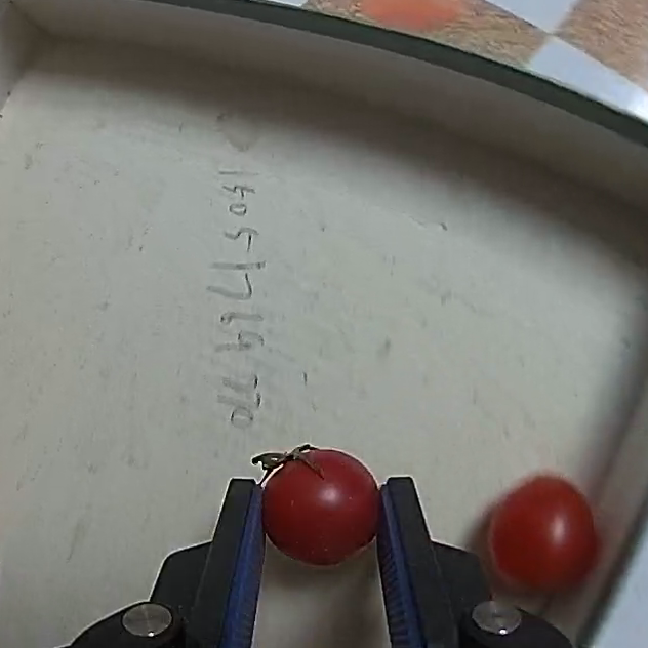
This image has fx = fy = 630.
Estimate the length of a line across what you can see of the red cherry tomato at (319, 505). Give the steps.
Actual size: about 2.4 cm
Opposite edges: (311, 445), (329, 566)
Size in the image = sqrt((329 - 311)^2 + (566 - 445)^2) = 122 px
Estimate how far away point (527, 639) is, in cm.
7.2
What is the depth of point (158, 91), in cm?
16.6
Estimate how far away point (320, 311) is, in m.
0.147
